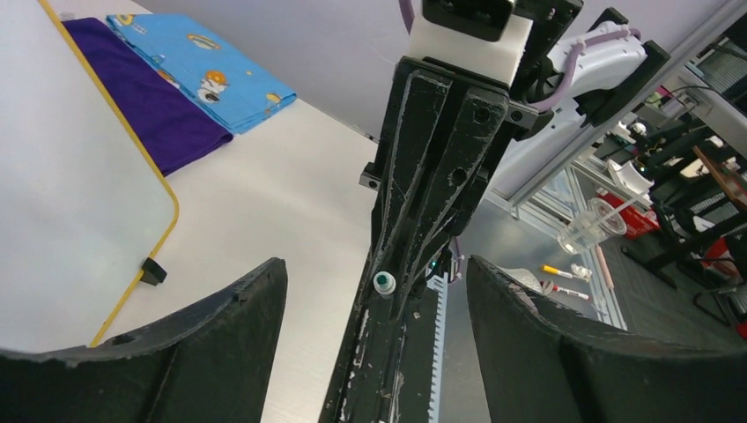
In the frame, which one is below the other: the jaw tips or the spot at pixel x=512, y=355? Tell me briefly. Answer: In the frame, the spot at pixel x=512, y=355 is below the jaw tips.
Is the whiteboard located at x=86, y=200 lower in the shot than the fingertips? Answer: No.
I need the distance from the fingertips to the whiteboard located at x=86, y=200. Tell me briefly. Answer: My estimate: 309 millimetres.
